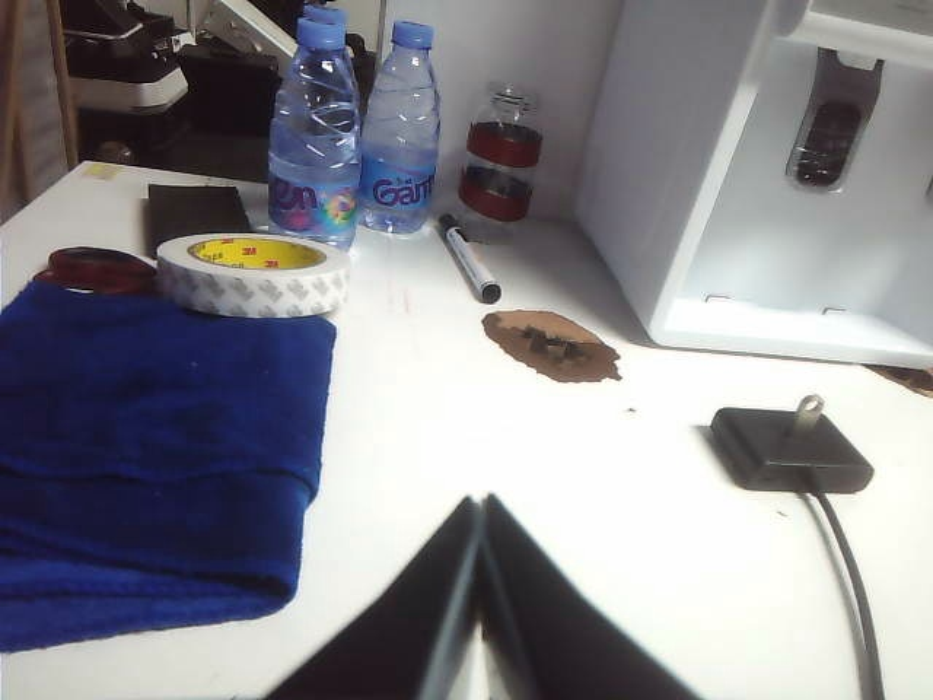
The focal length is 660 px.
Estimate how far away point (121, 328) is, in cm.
34.4
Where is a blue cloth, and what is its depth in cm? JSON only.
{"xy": [164, 423], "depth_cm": 28.7}
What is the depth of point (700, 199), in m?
0.419
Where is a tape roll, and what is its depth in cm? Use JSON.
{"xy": [254, 276], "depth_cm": 38.5}
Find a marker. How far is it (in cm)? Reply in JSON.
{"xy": [481, 277], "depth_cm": 50.4}
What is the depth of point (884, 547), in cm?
34.4
